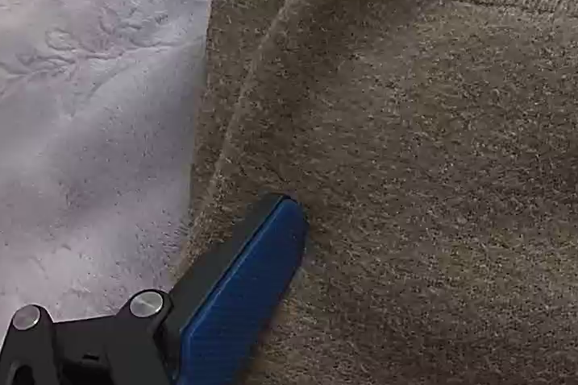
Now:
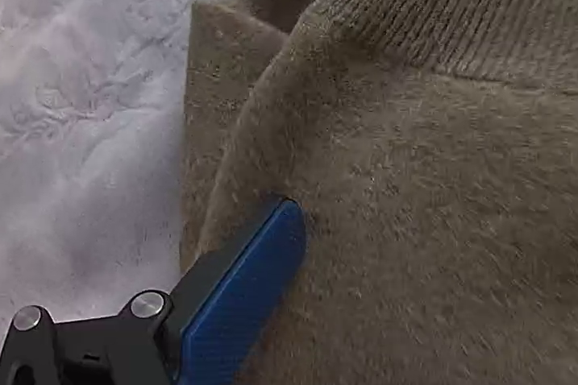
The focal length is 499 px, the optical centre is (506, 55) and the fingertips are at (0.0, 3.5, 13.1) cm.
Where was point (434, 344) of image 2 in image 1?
[454, 244]
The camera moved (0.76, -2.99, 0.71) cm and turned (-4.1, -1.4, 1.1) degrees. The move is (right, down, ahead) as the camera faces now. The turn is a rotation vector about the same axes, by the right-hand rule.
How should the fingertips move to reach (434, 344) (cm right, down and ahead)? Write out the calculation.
Same point in image 1: (454, 244)
Lens distortion: too large to triangulate
Depth by eye: about 9.4 cm
Right of the camera: about -1.6 cm
Down from the camera: about 6.2 cm
From the fingertips = (right, down, depth) - fingertips = (-1.6, 6.2, 9.4) - (0.0, 3.5, 13.1) = (-1.6, 2.7, -3.7) cm
Between the fingers? maybe
